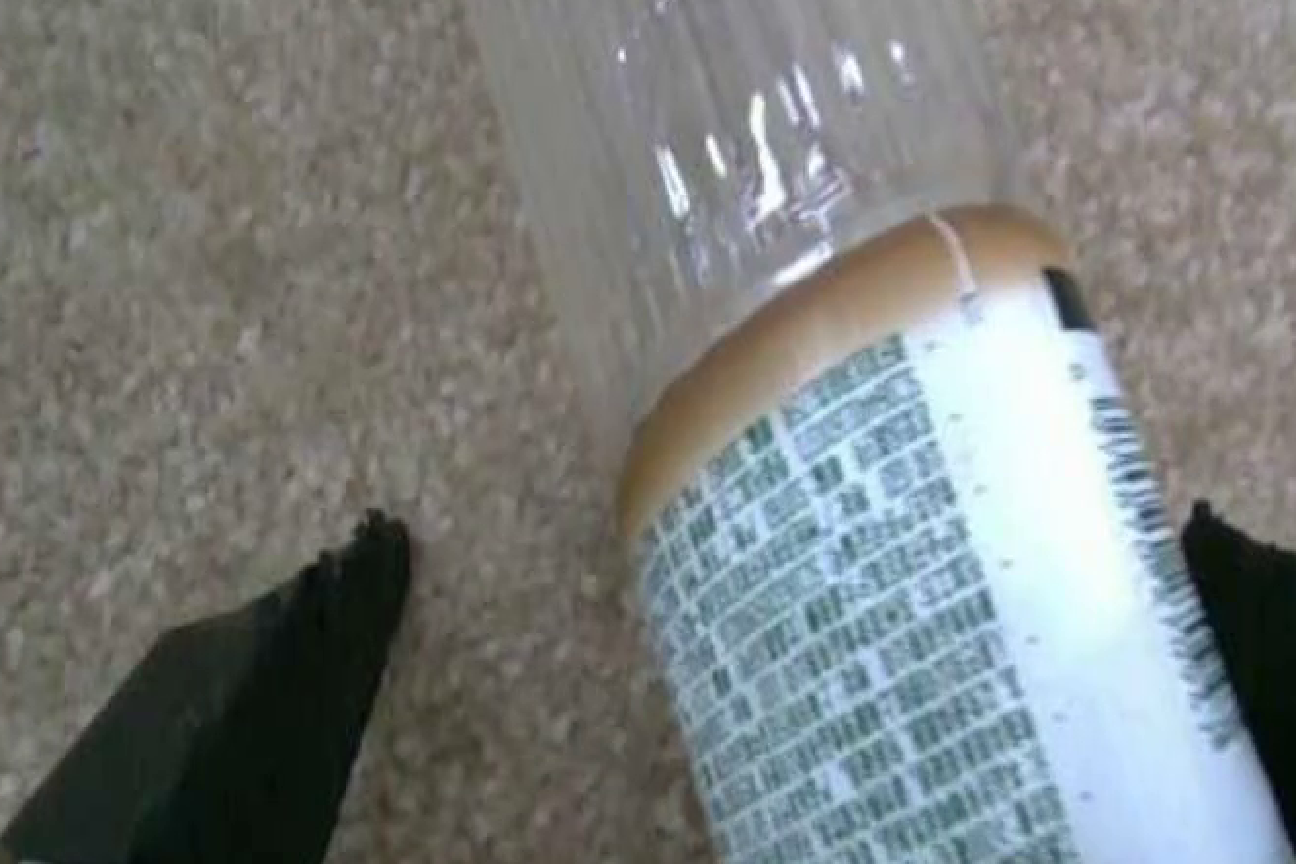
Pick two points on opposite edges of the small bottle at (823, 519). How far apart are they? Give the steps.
Actual size ~ 4.8 cm
Opposite edges: (636, 576), (1134, 427)
Size in pixels = sqrt((1134 - 636)**2 + (576 - 427)**2) = 520 px
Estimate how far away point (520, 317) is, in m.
0.124
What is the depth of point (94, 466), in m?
0.112
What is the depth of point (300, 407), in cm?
11.8
